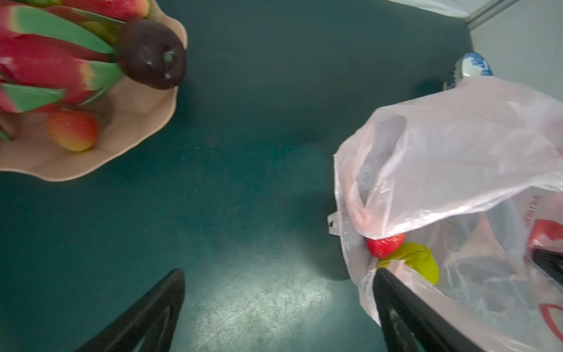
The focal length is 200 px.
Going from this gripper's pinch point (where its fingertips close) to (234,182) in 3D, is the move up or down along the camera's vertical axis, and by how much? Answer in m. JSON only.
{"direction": "up", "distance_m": 0.037}

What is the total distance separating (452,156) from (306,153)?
190 millimetres

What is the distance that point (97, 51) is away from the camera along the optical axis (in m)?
0.194

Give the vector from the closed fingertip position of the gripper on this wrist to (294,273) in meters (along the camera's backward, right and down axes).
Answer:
(-0.209, 0.024, 0.096)

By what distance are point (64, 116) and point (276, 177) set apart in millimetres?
242

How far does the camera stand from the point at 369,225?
18.2 centimetres

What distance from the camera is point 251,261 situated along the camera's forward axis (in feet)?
0.933

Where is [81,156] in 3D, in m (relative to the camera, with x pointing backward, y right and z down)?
(-0.198, -0.198, -0.014)

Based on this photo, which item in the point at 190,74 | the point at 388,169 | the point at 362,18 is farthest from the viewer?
the point at 362,18

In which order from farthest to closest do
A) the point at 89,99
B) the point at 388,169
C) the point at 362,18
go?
1. the point at 362,18
2. the point at 89,99
3. the point at 388,169

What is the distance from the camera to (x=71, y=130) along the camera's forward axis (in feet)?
0.615

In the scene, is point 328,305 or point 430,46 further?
point 430,46

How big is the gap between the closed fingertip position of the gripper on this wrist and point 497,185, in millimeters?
206

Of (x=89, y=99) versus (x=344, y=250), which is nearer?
(x=89, y=99)

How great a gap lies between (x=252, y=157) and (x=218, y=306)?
0.197 m

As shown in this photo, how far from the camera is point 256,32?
333 millimetres

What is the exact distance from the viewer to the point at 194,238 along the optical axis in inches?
10.37

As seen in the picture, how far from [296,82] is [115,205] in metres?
0.314

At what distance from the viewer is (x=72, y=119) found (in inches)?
7.41

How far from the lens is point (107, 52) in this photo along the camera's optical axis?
0.650 ft

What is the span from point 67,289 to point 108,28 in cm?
26.6

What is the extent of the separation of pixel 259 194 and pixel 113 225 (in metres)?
0.184

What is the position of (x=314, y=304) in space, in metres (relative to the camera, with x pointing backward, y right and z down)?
(-0.307, 0.055, 0.193)

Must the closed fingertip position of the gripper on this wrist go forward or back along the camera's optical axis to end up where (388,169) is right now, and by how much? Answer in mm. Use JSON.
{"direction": "forward", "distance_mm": 93}

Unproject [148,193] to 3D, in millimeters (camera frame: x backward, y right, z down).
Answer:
(-253, -167, 26)

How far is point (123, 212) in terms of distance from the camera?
242 mm
